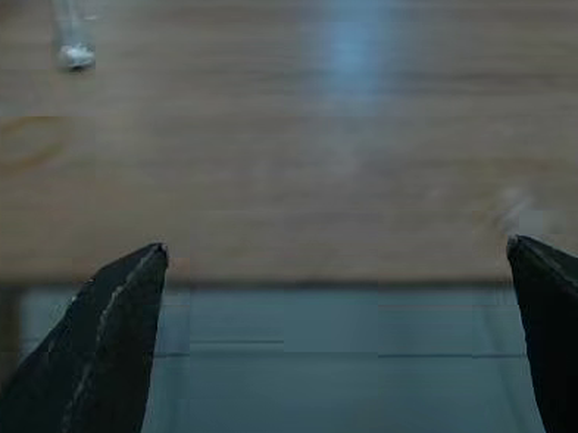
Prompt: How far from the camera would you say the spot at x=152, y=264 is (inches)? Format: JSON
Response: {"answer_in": 4.1}

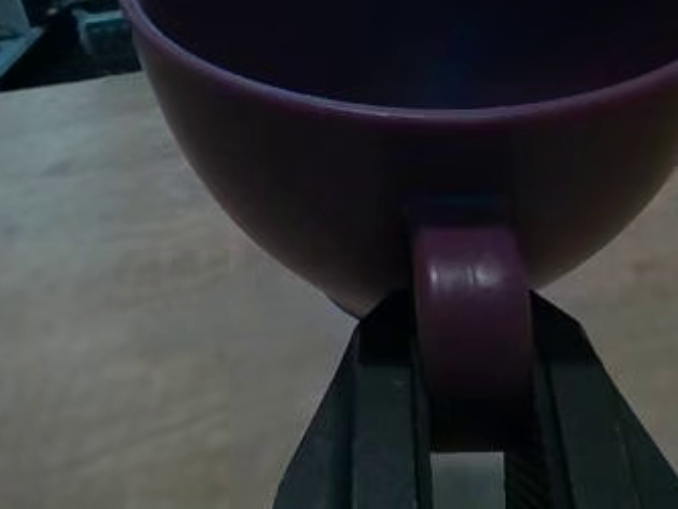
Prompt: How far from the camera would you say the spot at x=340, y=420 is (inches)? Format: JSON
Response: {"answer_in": 3.2}

